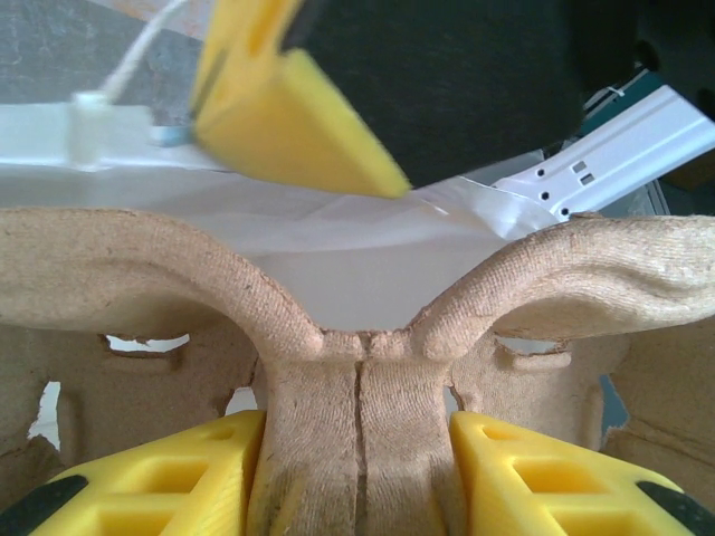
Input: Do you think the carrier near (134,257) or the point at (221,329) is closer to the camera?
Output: the carrier near (134,257)
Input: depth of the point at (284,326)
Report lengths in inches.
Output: 2.6 in
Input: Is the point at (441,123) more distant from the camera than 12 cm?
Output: no
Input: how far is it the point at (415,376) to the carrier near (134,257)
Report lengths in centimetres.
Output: 4.8 cm
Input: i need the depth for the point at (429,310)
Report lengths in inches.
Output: 2.7 in
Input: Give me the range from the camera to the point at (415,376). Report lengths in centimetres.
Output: 7.0 cm
